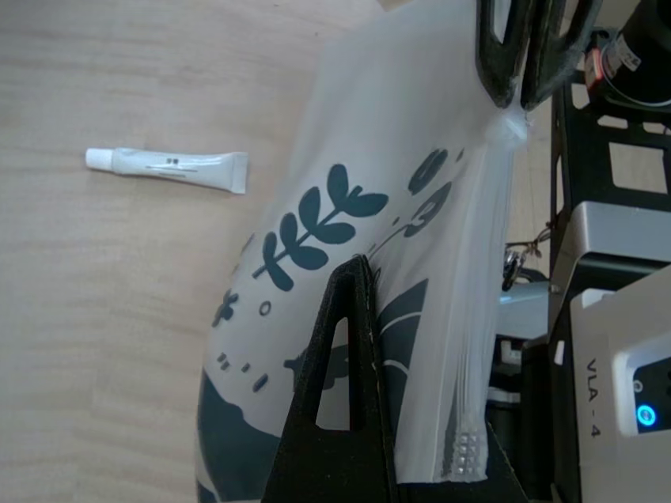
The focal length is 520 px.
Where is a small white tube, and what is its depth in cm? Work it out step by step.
Pixel: (217, 171)
Edge pixels: (85, 156), (246, 173)
Span in pixels = √((246 - 85)² + (173 - 156)²) = 162 px
True span ≈ 7.6 cm
Depth = focal length · true span / span in pixels = 520 · 7.6 / 162 = 24.4 cm
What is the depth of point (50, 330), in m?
0.220
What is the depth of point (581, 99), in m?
0.523
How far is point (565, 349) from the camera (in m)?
0.449
